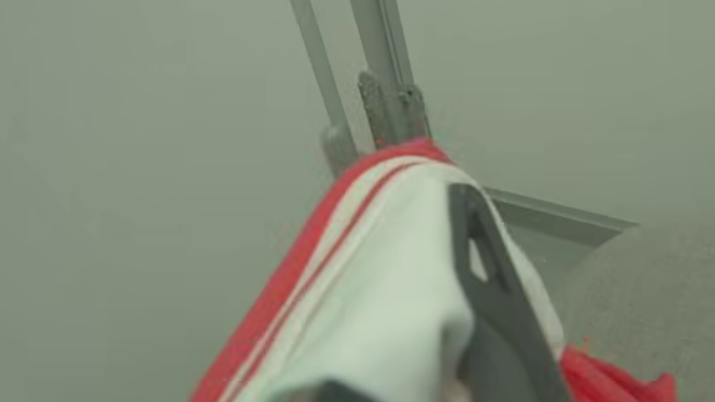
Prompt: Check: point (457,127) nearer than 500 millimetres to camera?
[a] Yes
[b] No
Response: b

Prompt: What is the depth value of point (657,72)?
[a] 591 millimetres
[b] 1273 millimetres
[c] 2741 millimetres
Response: a

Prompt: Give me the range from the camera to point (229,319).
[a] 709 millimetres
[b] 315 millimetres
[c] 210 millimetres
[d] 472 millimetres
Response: a

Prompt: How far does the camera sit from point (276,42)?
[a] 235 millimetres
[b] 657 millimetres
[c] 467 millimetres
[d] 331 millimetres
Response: b

